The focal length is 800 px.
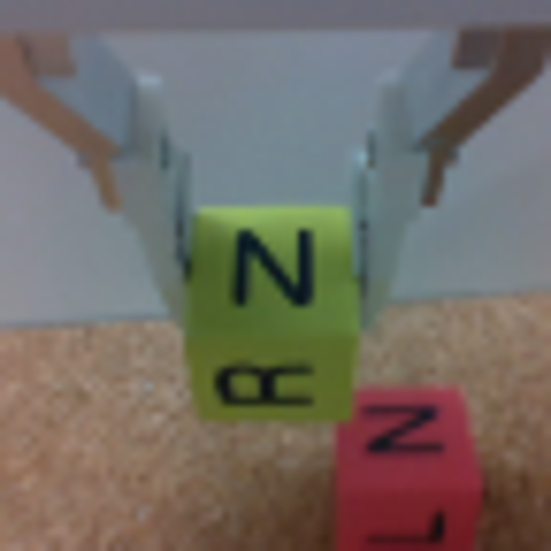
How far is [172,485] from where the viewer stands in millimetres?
224

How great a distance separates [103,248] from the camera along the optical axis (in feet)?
0.890

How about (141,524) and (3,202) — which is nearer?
(141,524)

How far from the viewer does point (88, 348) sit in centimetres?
26.7

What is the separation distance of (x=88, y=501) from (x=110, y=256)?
0.277 feet

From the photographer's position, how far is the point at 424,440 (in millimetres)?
191

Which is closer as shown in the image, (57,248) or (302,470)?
(302,470)

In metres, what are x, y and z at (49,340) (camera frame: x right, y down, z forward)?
(-0.075, 0.022, 0.271)

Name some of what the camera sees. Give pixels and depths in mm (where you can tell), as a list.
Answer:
- pink block (409, 485): 183 mm
- yellow block (279, 317)

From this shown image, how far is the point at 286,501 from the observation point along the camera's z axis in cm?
21.8

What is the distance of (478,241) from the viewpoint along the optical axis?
0.917 feet

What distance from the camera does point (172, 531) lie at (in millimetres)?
213

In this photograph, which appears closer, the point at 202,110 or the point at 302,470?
the point at 302,470

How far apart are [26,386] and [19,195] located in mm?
63

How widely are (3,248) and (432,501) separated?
0.169 m

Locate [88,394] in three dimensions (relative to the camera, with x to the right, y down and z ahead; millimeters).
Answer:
(-58, 37, 252)

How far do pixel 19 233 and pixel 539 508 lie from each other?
18.4cm

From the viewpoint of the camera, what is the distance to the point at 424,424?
0.195 meters
